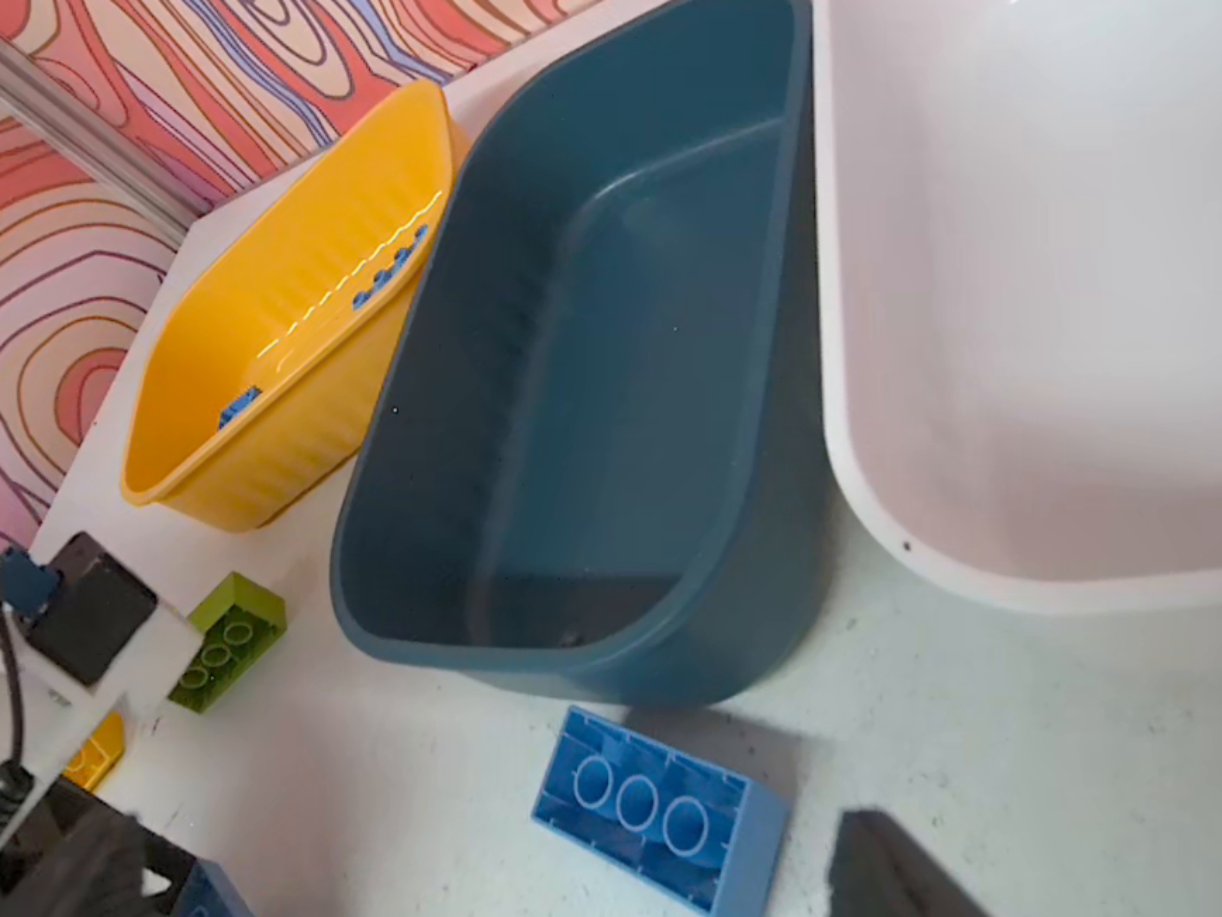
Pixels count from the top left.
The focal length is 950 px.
1. I need the blue lego at [682, 821] at the yellow tub at [287, 399]. Do I move it left or right in the picture?
Left
2. Quick one: is the studs-up green brick at [240, 616] farther from the lens than the blue lego at [682, 821], or closer?
Farther
3. If the robot picked up the yellow tub at [287, 399] and carried it over to the studs-up green brick at [240, 616], would it move up or down in the image?
Down
4. From where the camera sits, is the blue lego at [682, 821] farther or closer than the yellow tub at [287, 399]?
Closer
